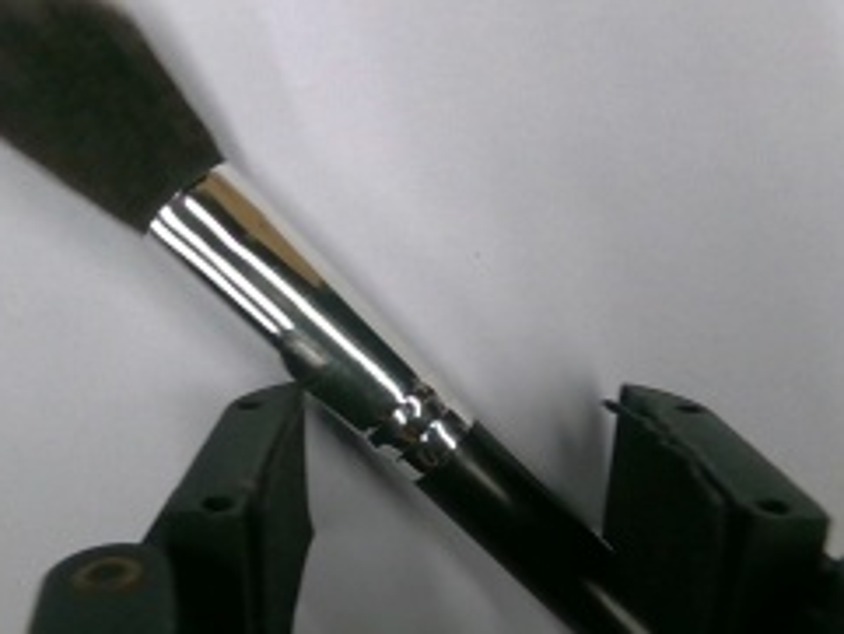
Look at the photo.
Left/right direction to push the silver ferrule at (218, 232) to the makeup brush at (43, 57): left.
Vertical direction of the makeup brush at (43, 57) from the silver ferrule at (218, 232) in the frame: up
